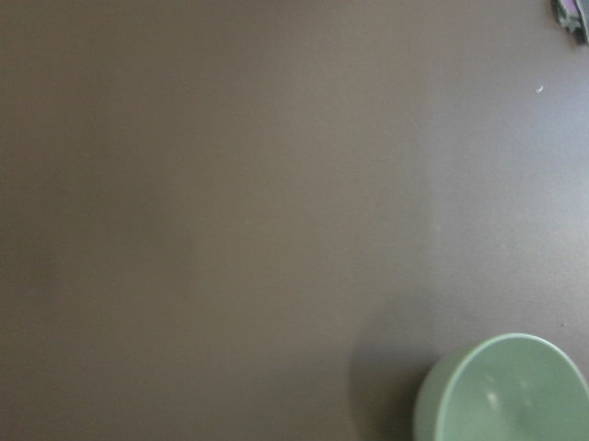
Looking through the camera, the surface at (226, 223) is about 11.1 inches away.
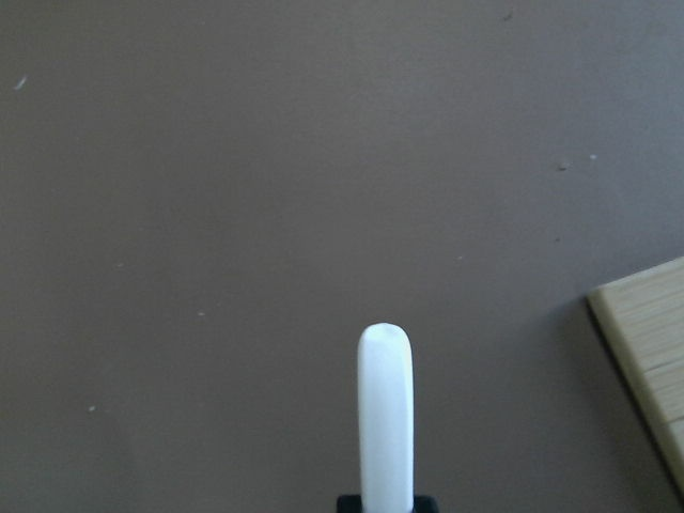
Looking through the camera, the surface at (397, 37) is about 11.4 inches away.
